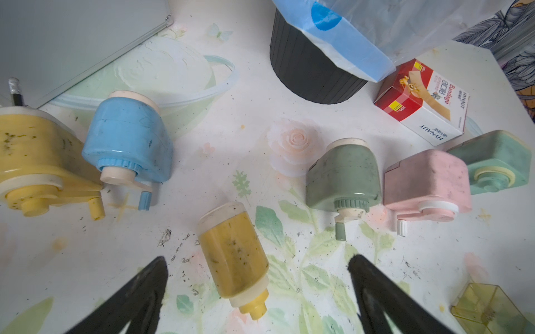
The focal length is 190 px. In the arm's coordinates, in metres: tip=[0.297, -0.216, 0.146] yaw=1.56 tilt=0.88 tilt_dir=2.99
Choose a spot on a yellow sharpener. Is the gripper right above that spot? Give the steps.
Yellow sharpener: pixel (47, 175)
Going straight down, the gripper lands at: (250, 260)
Offset right in the picture ~ -0.167 m
Offset up in the picture ~ 0.060 m
Picture right, in the arm's axes = (cos(yaw), sin(yaw)) = (cos(1.56), sin(1.56)) = (0.011, 1.000)
Picture up, in the arm's axes = (-sin(yaw), cos(yaw)) = (-1.000, 0.011)
Move = offset right * picture right + offset up * picture up = -0.167 * (0.011, 1.000) + 0.060 * (-1.000, 0.011) = (-0.062, -0.166) m
New position = tip + move = (0.297, -0.216) + (-0.062, -0.166) = (0.235, -0.382) m
Length of the move = sqrt((-0.062)**2 + (-0.166)**2) = 0.177 m
Lined up (within 0.02 m)? 0.177 >= 0.02, so no
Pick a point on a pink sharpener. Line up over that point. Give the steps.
Pink sharpener: pixel (426, 182)
Going straight down, the gripper lands at: (250, 260)
Offset right in the picture ~ 0.211 m
Offset up in the picture ~ 0.074 m
Picture right, in the arm's axes = (cos(yaw), sin(yaw)) = (cos(1.56), sin(1.56)) = (0.011, 1.000)
Picture up, in the arm's axes = (-sin(yaw), cos(yaw)) = (-1.000, 0.011)
Move = offset right * picture right + offset up * picture up = 0.211 * (0.011, 1.000) + 0.074 * (-1.000, 0.011) = (-0.072, 0.212) m
New position = tip + move = (0.297, -0.216) + (-0.072, 0.212) = (0.225, -0.004) m
Length of the move = sqrt((-0.072)**2 + 0.212**2) = 0.224 m
Lined up already (within 0.02 m)? 0.224 >= 0.02, so no
